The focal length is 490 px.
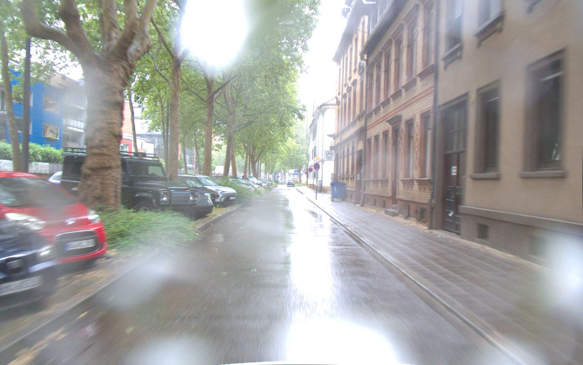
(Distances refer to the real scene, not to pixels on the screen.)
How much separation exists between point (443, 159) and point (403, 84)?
5.59 m

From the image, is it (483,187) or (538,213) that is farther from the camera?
(483,187)

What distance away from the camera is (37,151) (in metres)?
44.4

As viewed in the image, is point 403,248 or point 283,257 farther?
point 403,248

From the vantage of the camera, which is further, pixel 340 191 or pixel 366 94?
pixel 340 191

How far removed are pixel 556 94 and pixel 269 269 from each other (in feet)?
19.8

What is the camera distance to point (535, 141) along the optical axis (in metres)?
9.17

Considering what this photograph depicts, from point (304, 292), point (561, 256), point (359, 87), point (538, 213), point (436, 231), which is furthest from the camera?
point (359, 87)

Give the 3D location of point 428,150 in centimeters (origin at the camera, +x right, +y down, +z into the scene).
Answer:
(444, -94, 1646)

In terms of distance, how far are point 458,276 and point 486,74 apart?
5.36m

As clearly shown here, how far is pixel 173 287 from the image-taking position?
743 centimetres

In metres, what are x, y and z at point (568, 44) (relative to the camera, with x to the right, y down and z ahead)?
(4.47, -2.10, 8.04)

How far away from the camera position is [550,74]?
880 centimetres

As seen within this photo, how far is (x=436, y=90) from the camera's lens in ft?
48.4

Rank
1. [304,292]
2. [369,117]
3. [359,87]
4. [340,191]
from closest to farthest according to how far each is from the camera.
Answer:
[304,292], [369,117], [359,87], [340,191]

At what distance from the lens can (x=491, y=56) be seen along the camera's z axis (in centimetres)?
1111

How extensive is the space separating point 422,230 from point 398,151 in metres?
6.68

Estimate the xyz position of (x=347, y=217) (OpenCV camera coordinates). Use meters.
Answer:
(2.03, 1.44, 19.50)

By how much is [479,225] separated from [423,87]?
6.43 metres

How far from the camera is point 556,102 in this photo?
29.5ft

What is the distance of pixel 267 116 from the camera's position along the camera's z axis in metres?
49.2

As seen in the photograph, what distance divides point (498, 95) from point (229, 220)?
10094 millimetres

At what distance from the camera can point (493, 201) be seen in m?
10.8
